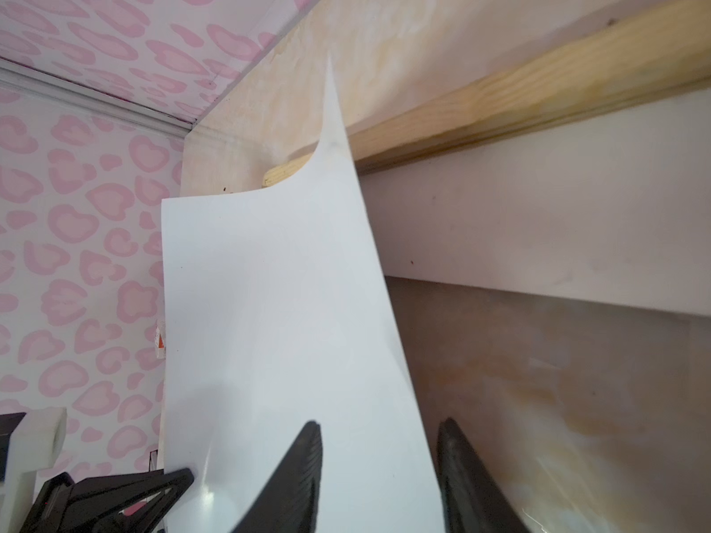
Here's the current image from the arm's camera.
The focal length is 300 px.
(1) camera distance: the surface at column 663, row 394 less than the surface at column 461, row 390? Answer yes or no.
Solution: Yes
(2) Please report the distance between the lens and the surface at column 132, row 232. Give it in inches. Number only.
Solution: 27.5
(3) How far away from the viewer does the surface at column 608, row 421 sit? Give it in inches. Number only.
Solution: 3.2
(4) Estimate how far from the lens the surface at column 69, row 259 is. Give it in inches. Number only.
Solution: 25.5
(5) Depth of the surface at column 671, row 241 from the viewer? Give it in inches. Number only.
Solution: 2.9
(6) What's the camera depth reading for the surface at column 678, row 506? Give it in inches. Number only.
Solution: 2.8
